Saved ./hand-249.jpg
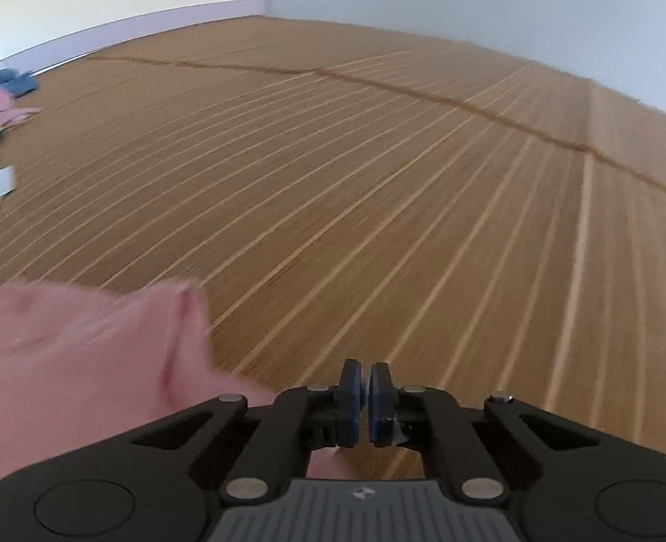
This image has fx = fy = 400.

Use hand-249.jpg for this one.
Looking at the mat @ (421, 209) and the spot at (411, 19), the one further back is the spot at (411, 19).
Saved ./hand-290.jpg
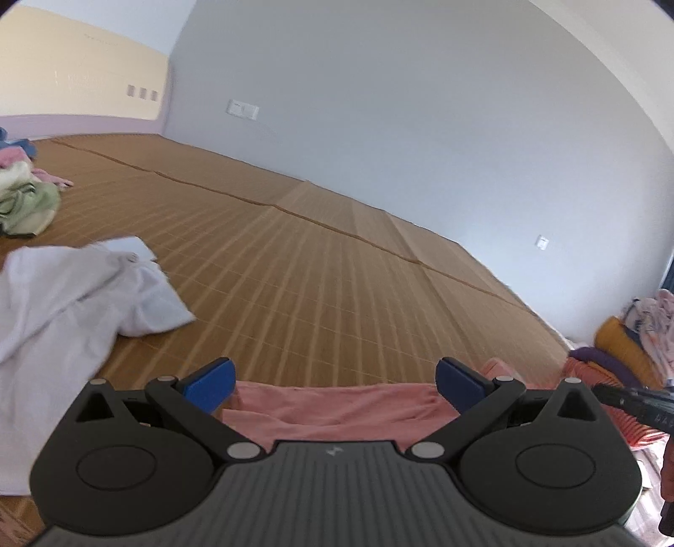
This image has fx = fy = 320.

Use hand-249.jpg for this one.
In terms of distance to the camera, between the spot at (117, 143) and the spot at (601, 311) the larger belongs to the spot at (117, 143).
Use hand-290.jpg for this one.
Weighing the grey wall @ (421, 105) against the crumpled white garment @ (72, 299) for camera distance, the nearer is the crumpled white garment.
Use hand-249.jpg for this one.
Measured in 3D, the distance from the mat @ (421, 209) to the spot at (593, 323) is sixteen centimetres.
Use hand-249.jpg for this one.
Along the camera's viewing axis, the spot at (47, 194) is thirty-four centimetres out.
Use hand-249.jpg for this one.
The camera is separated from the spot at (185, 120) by forty-seven centimetres.
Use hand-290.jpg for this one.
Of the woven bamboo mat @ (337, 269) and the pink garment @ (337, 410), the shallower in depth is the pink garment.
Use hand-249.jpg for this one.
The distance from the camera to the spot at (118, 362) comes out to nineteen centimetres.
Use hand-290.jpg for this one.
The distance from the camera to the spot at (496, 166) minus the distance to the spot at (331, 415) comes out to one hundred thirty-four centimetres.
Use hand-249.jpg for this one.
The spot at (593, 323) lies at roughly twenty-three centimetres from the camera.
